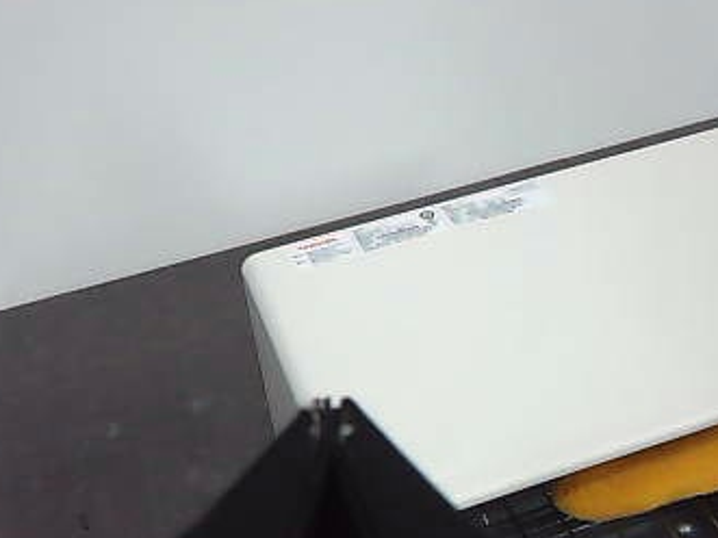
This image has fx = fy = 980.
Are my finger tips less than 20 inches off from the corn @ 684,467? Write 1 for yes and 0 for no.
1

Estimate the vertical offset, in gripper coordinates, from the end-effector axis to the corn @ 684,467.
down 6.4 inches

